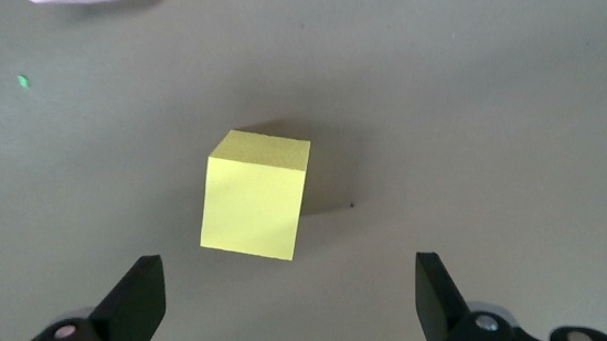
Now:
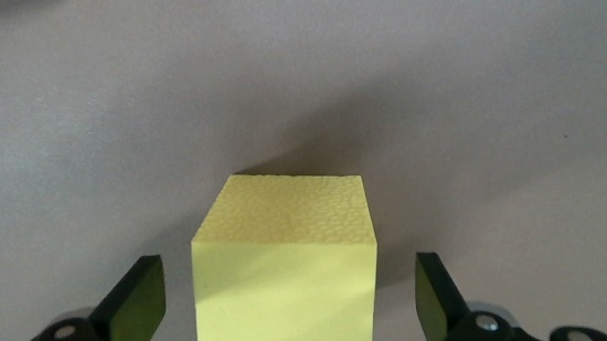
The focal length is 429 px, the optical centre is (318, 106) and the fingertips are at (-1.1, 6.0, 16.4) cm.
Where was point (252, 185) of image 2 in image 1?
[244, 136]
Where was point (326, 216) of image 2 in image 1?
[283, 157]
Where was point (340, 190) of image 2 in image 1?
[295, 146]
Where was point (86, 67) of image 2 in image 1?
[154, 53]
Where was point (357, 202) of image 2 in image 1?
[303, 153]
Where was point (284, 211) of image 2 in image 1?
[260, 151]
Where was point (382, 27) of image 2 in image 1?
[334, 53]
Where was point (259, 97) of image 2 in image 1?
[255, 85]
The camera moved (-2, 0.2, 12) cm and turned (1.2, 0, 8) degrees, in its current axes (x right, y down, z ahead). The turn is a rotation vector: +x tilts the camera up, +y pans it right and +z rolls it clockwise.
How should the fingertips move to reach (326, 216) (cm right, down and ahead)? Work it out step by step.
Match in image 1: (283, 157)
Lens distortion: small
Without the rotation = (283, 157) rotated by (-1.2, 0, -8) degrees = (291, 171)
Shift in y = 171 - 216 = -45 px
Pixels from centre = 171 - 106 = 65 px
Depth = (focal length * move down - pixels from centre * move ahead) / shift = (429 * 0.2 - 65 * 12) / (-45) = (85.8 - 780) / (-45) = -694.2 / (-45) = 15.4 cm
Right of the camera = (x - centre x) * depth / focal length = (326 - 318) * 15.4 / 429 = 0.3 cm
Down from the camera = (y - centre y) * depth / focal length = (216 - 106) * 15.4 / 429 = 3.9 cm
From the fingertips = (right, down, depth) - fingertips = (0.3, 3.9, 15.4) - (-1.1, 6.0, 16.4) = (1.4, -2.1, -1.0) cm
Between the fingers? no
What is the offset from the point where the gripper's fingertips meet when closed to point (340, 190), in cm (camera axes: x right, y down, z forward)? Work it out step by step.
Match in image 1: (295, 146)
Lens distortion: small
Without the rotation = (295, 146) rotated by (-1.2, 0, -8) degrees = (301, 158)
Shift in x = 301 - 340 = -39 px
Pixels from centre = 301 - 318 = -17 px
Depth = (focal length * move right - pixels from centre * move ahead) / shift = (429 * (-2) - (-17) * 12) / (-39) = (-858 - (-204)) / (-39) = -654 / (-39) = 16.8 cm
Right of the camera = (x - centre x) * depth / focal length = (340 - 318) * 16.8 / 429 = 0.9 cm
Down from the camera = (y - centre y) * depth / focal length = (190 - 106) * 16.8 / 429 = 3.3 cm
From the fingertips = (right, down, depth) - fingertips = (0.9, 3.3, 16.8) - (-1.1, 6.0, 16.4) = (2.0, -2.7, 0.4) cm
Between the fingers? no
